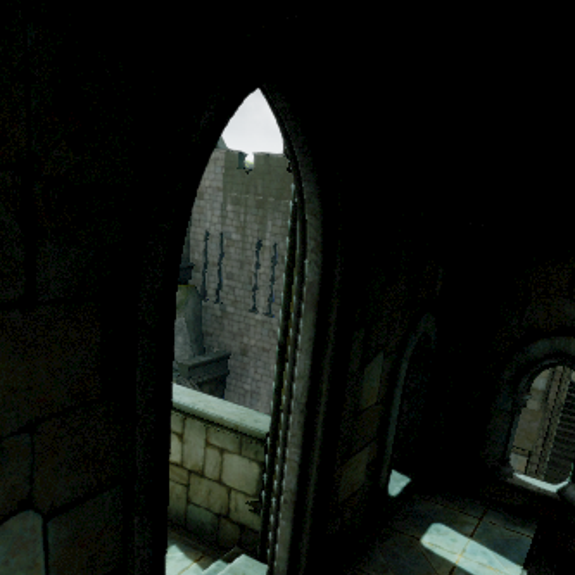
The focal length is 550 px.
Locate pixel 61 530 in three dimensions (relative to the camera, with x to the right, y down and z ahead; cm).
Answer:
(-98, 107, 234)

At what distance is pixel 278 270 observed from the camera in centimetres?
2686

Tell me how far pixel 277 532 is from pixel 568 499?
12.9ft

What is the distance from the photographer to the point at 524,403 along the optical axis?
21.9 feet

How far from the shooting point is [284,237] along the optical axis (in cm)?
2657

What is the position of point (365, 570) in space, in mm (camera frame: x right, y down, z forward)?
(811, 2922, 5259)

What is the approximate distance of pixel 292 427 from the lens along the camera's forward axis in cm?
442

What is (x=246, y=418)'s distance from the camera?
5.90 m

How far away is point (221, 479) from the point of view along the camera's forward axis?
5.84 metres

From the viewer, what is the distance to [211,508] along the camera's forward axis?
5.98 metres

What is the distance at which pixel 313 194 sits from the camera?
3990 millimetres

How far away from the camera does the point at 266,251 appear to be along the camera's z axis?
2716 centimetres

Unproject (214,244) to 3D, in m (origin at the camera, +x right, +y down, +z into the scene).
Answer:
(-3.49, -1.93, 28.82)
